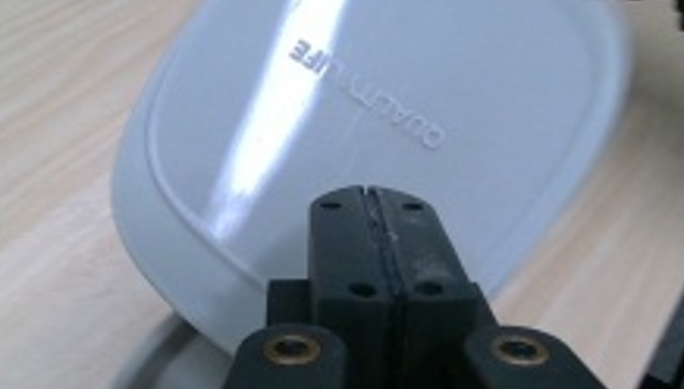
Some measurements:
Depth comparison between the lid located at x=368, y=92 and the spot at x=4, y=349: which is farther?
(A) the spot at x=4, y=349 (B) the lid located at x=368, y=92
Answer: A
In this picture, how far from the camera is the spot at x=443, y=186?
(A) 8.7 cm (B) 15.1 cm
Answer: B
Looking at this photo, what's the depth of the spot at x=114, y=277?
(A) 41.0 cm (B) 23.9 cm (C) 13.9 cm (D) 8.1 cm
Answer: B
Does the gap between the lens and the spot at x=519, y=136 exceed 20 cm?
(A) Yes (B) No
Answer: B
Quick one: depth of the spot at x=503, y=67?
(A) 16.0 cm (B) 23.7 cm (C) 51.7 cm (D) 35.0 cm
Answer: A
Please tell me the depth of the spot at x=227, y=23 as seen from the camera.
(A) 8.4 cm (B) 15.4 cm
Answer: B
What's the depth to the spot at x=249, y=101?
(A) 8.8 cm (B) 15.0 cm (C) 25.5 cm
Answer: B
